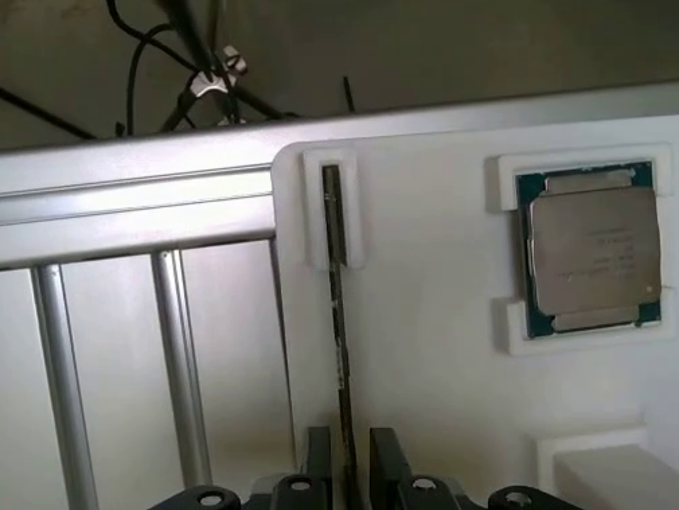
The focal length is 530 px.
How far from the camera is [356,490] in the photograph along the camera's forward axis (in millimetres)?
174

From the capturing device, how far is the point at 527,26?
1.044m

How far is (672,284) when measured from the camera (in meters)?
0.189

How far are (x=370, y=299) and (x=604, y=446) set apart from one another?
0.096 metres

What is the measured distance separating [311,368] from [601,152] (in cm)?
11.9

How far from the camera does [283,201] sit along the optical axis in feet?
0.566

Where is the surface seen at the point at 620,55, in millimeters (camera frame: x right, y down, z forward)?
(562, -399, 1074)

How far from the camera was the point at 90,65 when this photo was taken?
941 mm

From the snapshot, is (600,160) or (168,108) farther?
(168,108)

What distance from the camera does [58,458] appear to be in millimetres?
175

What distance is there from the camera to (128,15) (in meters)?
0.945

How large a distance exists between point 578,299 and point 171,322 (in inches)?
5.25

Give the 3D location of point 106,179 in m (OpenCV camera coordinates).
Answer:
(-0.077, -0.025, 0.170)

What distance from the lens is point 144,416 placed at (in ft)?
0.584

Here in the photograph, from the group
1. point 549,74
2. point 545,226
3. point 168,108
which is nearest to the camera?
point 545,226

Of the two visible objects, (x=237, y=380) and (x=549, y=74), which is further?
(x=549, y=74)

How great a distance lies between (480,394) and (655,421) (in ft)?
0.214

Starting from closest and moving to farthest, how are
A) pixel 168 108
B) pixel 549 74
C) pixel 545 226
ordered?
pixel 545 226, pixel 168 108, pixel 549 74

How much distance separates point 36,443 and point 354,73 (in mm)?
929

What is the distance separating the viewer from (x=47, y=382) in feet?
0.567

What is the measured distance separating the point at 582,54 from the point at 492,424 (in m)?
1.079

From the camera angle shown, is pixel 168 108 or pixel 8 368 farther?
pixel 168 108

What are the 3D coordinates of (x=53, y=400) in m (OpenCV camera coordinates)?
(-0.097, 0.049, 0.174)
